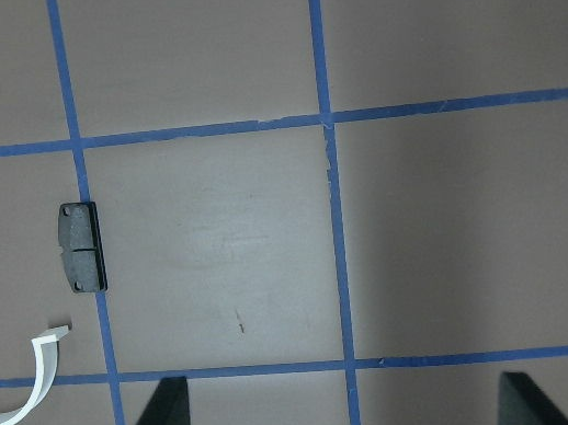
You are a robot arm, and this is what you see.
**Please determine how far apart the black block near (82, 248) and point (372, 102) are. (Unit: mm) Return JSON.**
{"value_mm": 307}

**Need depth of point (408, 185) from the camera. (Unit: mm) Return JSON.**
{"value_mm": 461}

**Estimate depth: the black block near (82, 248). (Unit: mm) Return JSON.**
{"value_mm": 497}

**what is distance between point (408, 185) and point (71, 286)
(Unit: mm) Return JSON.**
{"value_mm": 339}

**Looking at this photo, what's the depth of point (372, 102) (mm)? Return JSON.**
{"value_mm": 452}

**Between point (271, 283) and point (247, 356), what's the distance (mm)? Return JSON.**
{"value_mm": 80}

